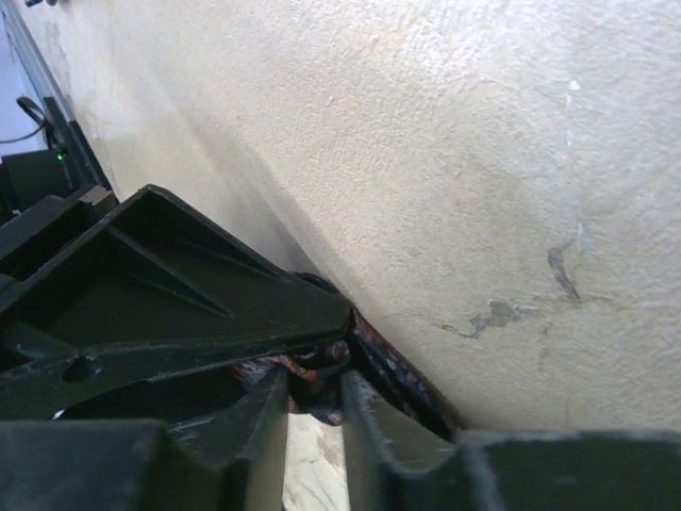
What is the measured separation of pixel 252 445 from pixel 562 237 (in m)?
0.070

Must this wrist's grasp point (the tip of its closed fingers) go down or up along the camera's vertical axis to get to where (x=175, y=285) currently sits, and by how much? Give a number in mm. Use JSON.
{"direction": "up", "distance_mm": 29}

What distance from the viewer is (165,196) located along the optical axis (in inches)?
5.87

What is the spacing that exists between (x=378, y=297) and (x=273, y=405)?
0.172 feet

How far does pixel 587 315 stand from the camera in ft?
0.305

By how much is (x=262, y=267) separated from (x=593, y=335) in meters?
0.096

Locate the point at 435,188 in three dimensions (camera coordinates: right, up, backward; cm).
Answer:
(2.3, 1.6, -11.4)

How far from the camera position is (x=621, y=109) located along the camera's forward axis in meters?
0.078

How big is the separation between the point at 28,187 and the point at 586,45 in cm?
50.2

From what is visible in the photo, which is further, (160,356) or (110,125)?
(110,125)

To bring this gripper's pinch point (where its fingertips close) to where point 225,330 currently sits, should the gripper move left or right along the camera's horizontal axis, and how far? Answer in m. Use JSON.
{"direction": "left", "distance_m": 0.026}

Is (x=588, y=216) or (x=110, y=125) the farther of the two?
(x=110, y=125)

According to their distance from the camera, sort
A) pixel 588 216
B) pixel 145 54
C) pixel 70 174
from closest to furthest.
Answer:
pixel 588 216, pixel 145 54, pixel 70 174

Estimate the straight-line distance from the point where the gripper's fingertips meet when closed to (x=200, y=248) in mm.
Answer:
56

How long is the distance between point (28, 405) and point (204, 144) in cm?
14.2

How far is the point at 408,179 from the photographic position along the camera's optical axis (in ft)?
0.396

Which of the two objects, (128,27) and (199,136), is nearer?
(199,136)

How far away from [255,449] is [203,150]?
6.86 inches

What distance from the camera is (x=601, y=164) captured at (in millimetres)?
83

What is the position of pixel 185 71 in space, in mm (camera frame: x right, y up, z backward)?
(-72, 85, -212)

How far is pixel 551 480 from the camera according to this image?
0.032 metres

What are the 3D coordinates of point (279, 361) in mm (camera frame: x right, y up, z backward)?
(-19, -32, -140)

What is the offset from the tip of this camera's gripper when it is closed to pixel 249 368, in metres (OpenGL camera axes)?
(-0.022, 0.000, -0.005)

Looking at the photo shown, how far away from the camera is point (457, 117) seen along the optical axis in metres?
0.104

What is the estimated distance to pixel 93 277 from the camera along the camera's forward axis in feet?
0.447

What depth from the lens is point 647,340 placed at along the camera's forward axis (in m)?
0.085

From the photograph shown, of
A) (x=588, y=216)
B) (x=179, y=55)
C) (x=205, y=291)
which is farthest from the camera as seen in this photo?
(x=179, y=55)
